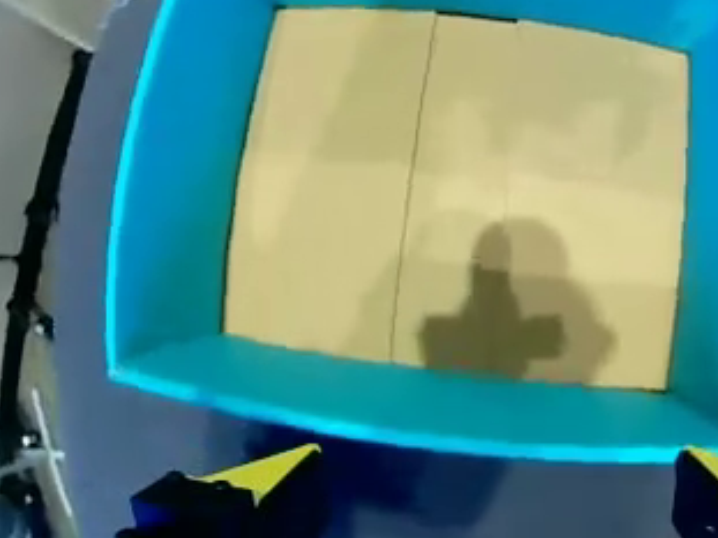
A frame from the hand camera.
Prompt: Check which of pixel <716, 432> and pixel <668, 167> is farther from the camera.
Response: pixel <668, 167>

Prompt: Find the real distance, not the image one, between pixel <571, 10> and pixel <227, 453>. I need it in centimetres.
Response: 45.8

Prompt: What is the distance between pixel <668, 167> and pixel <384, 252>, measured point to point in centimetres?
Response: 22.7

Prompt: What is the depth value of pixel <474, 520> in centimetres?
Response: 34.9

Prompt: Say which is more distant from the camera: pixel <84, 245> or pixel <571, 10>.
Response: pixel <84, 245>

